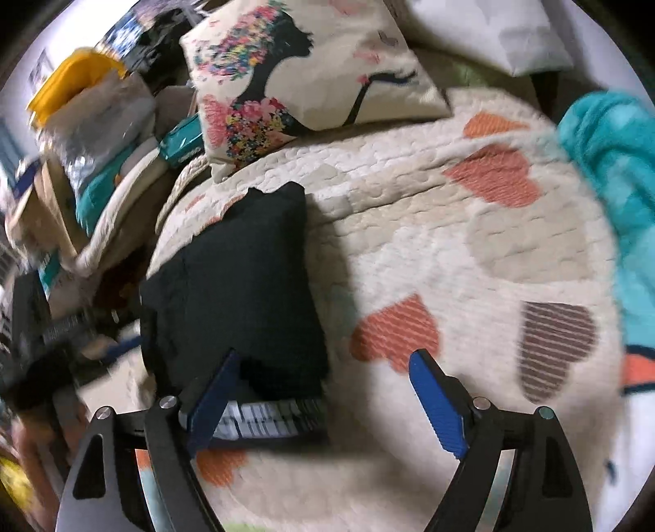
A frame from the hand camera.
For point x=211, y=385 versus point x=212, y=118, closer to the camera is point x=211, y=385.
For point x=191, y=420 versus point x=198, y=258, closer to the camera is point x=191, y=420.
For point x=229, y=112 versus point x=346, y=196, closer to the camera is point x=346, y=196.
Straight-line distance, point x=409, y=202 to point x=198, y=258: 19 centimeters.
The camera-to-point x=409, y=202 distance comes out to 21 centimeters.
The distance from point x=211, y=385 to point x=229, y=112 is 35 centimeters.
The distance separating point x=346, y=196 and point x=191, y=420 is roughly 21 centimeters.
